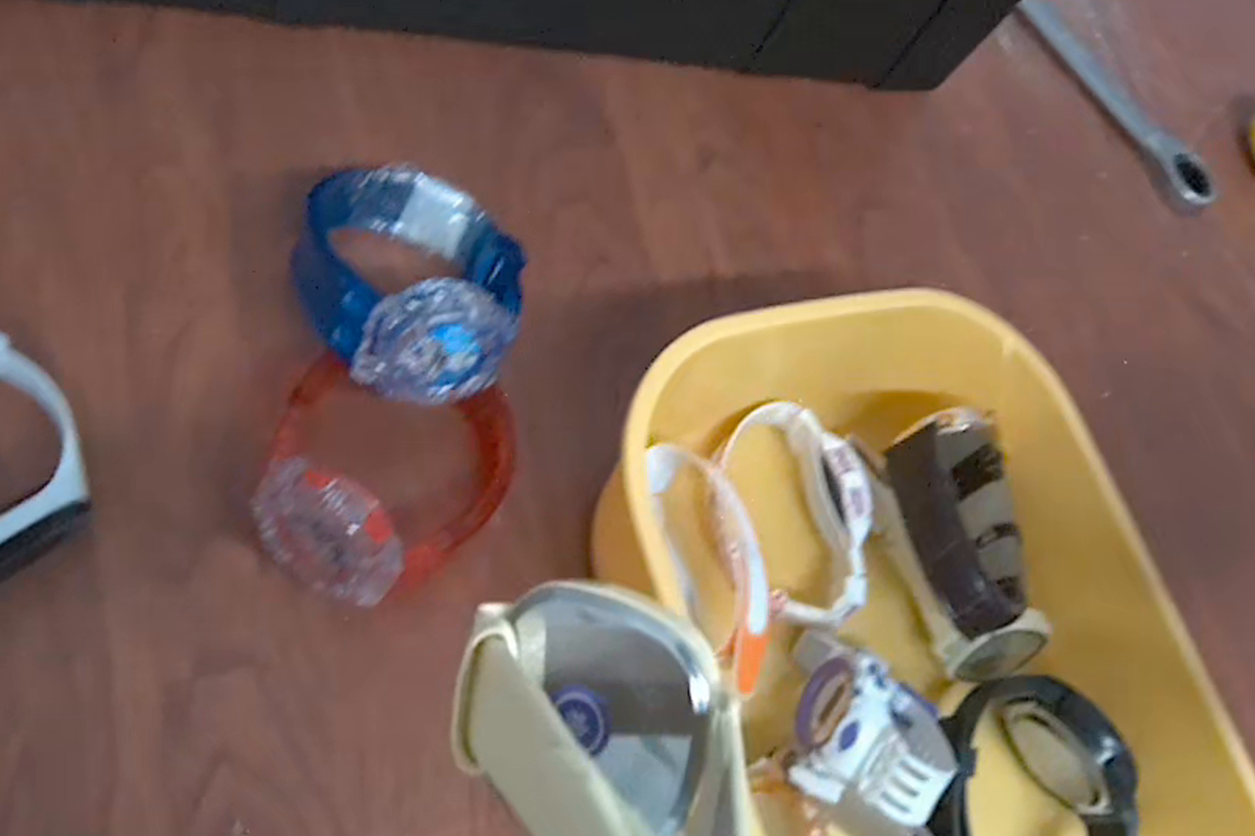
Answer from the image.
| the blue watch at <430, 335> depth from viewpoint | 11.0 inches |
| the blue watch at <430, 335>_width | 2.5 inches |
